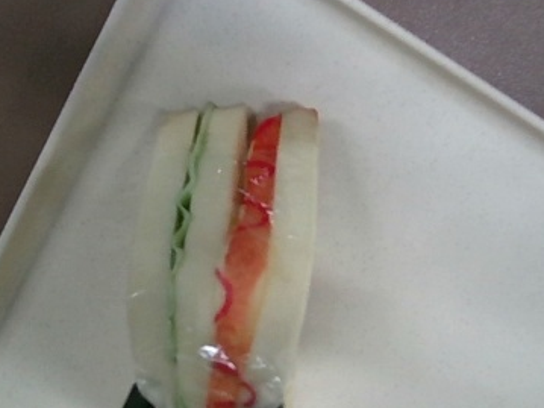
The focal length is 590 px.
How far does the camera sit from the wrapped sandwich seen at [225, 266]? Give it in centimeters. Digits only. 14.2
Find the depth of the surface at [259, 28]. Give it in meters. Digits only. 0.181
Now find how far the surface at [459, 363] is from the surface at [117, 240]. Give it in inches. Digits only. 5.0
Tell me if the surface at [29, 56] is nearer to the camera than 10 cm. nope
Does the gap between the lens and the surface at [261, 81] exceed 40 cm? nope
